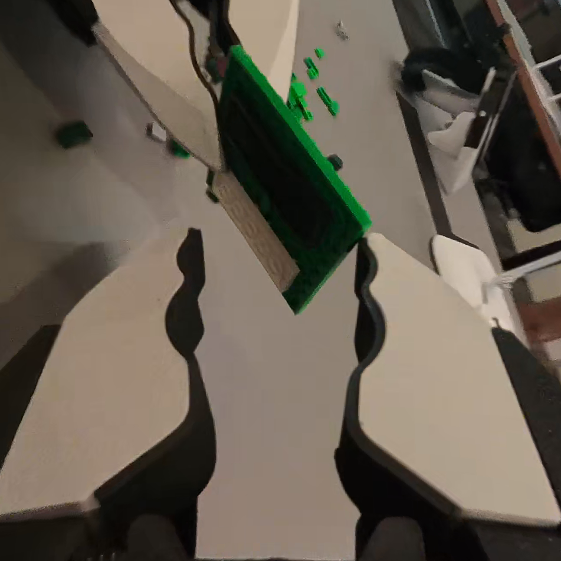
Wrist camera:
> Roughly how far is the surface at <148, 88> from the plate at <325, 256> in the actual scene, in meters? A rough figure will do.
0.07 meters.
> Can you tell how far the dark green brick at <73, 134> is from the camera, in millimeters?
189 millimeters.
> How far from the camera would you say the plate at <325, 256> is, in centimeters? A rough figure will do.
13 centimeters.
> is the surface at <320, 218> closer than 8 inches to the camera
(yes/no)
Yes.
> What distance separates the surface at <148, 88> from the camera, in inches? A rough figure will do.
6 inches.
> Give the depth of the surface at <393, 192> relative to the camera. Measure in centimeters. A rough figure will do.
43 centimeters.
